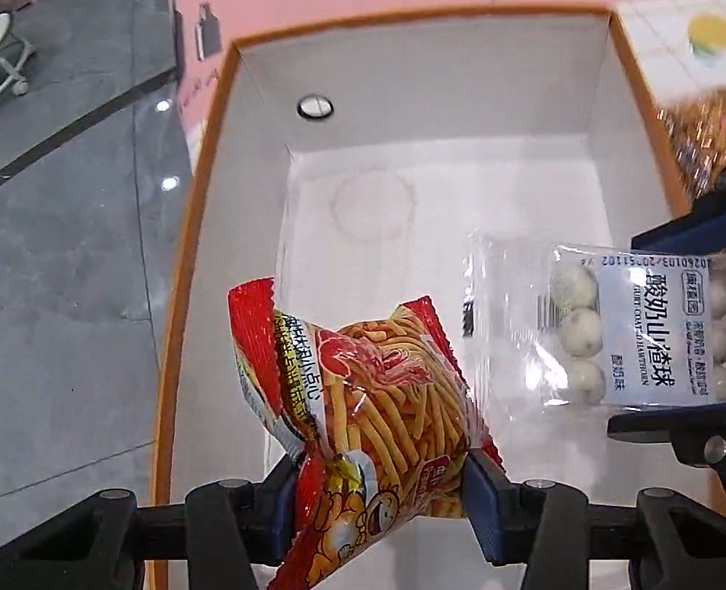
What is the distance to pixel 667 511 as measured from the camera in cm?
7.8

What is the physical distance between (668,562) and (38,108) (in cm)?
149.1

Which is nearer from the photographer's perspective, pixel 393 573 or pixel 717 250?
pixel 717 250

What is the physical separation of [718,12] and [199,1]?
504 millimetres

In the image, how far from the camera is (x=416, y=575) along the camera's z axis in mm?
253

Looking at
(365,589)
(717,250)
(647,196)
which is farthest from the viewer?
(365,589)

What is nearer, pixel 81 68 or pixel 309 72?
pixel 309 72

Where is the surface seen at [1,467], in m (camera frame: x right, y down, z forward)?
(-0.661, 0.296, 0.790)

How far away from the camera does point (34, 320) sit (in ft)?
2.92

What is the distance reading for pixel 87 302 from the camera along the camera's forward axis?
875 mm

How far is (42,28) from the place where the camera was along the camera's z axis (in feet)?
4.42

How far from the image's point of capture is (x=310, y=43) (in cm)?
27.6

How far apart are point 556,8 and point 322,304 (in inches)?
8.37

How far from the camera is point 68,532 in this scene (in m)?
0.07

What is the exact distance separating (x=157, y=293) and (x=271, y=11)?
534mm

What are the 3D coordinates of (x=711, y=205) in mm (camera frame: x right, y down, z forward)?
(106, -30, 142)

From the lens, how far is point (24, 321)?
0.90 meters

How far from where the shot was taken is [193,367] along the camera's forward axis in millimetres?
220

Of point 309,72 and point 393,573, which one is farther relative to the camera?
point 309,72

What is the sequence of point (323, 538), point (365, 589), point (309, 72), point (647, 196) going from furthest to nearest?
point (309, 72) → point (365, 589) → point (647, 196) → point (323, 538)

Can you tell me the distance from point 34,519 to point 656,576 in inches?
37.92

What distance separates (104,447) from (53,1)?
1529 mm

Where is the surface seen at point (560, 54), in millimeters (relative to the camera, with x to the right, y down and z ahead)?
(107, -135, 267)
